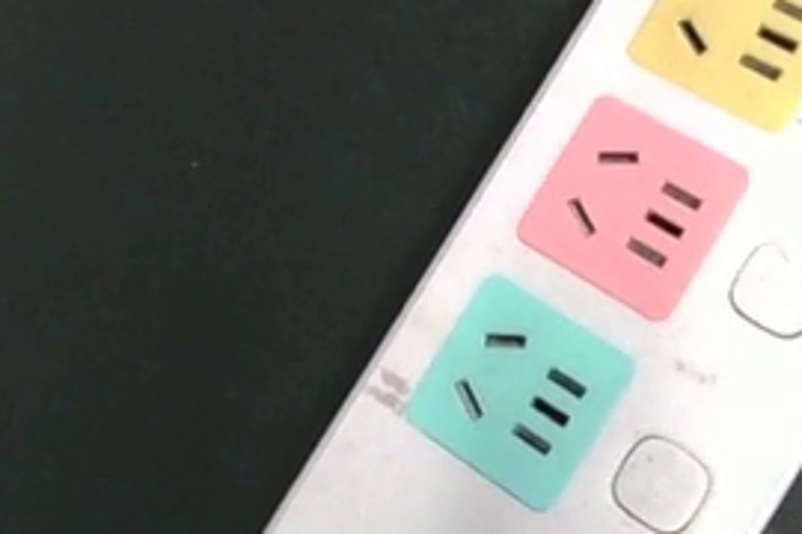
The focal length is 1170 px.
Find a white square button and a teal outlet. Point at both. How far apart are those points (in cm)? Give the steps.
White square button: pixel (782, 289), depth ≈ 21.3 cm
Teal outlet: pixel (518, 393), depth ≈ 22.5 cm
Gap in the image plane ≈ 5.2 cm
Depth gap = 22.5 − 21.3 = 1.2 cm
Total distance = √(gap in the image plane² + depth gap²) = √(5.2² + 1.2²) = 5.3 cm
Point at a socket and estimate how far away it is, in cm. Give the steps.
Position in the image: (631, 209)
Opposite edges: (558, 161), (709, 251)
Size in pixels = √((709 − 558)² + (251 − 161)²) = 176 px
Actual size ≈ 3.3 cm
Distance = focal length × actual size ÷ size in pixels = 1170 × 3.3 ÷ 176 = 21.9 cm
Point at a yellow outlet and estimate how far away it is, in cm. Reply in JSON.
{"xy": [750, 16], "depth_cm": 22.6}
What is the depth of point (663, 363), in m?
0.217
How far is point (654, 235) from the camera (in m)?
0.223
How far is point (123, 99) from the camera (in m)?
0.304
